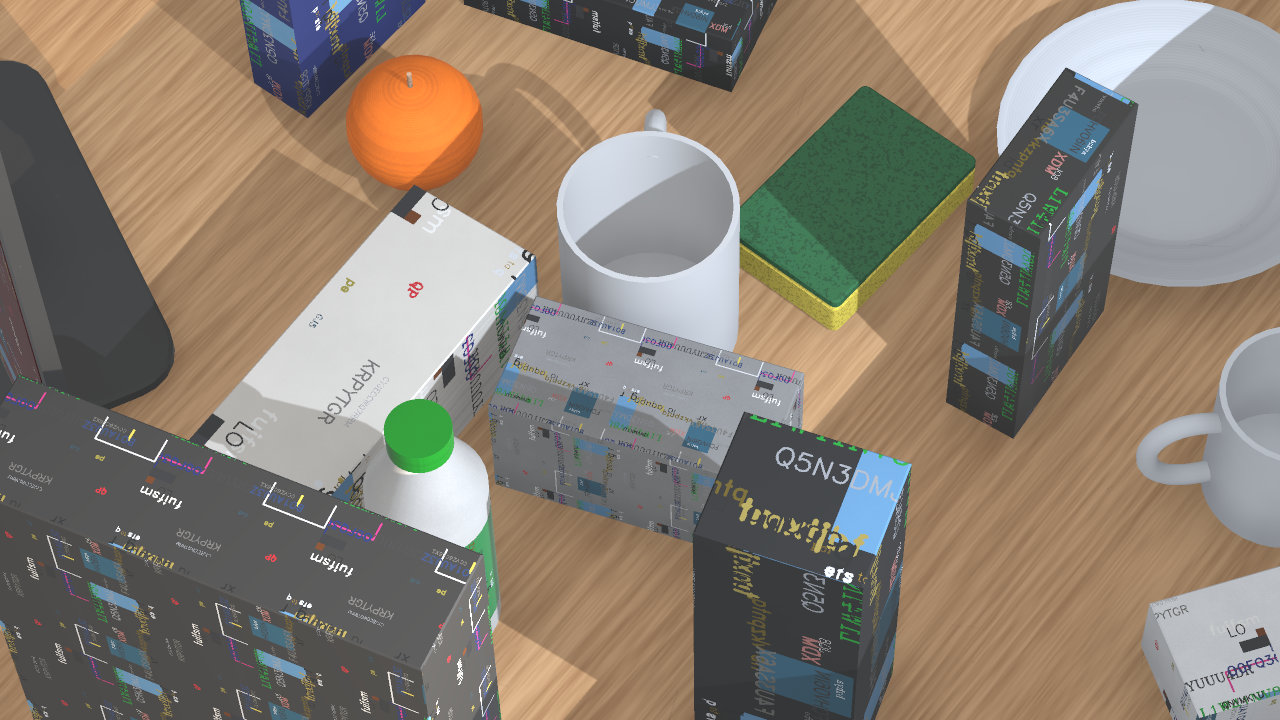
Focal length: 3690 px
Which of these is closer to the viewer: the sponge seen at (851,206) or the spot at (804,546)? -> spot at (804,546)
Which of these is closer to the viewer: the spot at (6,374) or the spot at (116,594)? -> spot at (116,594)
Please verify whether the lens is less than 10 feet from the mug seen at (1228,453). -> Yes
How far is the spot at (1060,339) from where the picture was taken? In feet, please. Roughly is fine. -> 6
